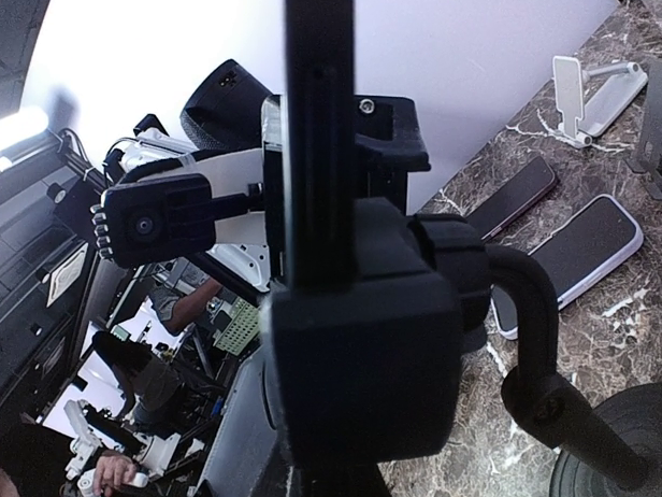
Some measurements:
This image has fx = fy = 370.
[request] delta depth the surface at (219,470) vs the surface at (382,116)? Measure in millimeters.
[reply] approx. 464mm
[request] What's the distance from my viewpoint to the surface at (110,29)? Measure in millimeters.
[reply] approx. 565mm
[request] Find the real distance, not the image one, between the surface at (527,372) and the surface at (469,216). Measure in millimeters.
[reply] approx. 415mm
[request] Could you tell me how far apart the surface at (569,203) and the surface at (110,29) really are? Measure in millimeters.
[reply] approx. 834mm
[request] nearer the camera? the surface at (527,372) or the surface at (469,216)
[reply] the surface at (527,372)
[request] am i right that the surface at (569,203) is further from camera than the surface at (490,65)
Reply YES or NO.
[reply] NO
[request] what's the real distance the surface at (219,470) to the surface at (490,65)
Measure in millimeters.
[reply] approx. 898mm
